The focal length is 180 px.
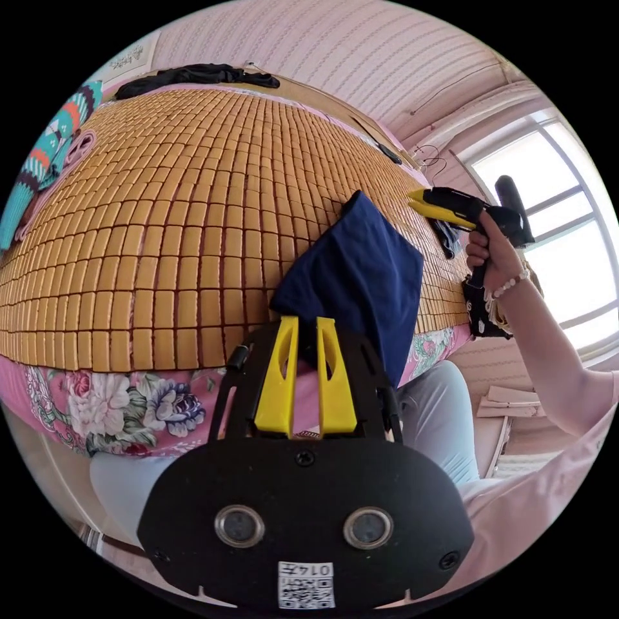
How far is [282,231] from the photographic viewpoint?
10.73 inches

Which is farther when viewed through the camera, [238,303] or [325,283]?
[325,283]

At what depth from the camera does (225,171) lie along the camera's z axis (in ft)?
0.81

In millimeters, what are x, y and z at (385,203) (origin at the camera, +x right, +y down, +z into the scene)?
(246, -369, 501)

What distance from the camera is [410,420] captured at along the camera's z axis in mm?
411

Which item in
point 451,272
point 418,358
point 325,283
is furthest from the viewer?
point 451,272

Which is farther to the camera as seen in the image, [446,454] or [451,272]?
[451,272]

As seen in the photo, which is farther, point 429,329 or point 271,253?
point 429,329

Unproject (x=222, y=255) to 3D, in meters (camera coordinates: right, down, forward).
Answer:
(-0.118, -0.079, 0.217)

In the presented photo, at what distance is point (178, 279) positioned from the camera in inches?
7.26

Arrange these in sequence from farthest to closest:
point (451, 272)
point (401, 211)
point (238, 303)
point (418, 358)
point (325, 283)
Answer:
1. point (451, 272)
2. point (401, 211)
3. point (418, 358)
4. point (325, 283)
5. point (238, 303)

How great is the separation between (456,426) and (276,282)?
54.9 cm

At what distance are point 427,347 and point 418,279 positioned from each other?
0.18 m

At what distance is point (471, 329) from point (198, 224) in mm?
1063

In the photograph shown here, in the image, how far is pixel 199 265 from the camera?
200mm

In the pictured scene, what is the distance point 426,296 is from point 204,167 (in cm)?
61.9

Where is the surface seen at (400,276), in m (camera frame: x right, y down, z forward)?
(0.204, -0.090, 0.380)

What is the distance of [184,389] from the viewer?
0.533 ft

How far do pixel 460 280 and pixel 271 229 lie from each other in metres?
0.97

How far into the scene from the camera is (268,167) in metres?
0.30

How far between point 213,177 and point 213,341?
27.4 centimetres

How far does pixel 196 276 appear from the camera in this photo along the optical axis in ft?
0.64

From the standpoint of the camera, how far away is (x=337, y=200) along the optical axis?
378mm
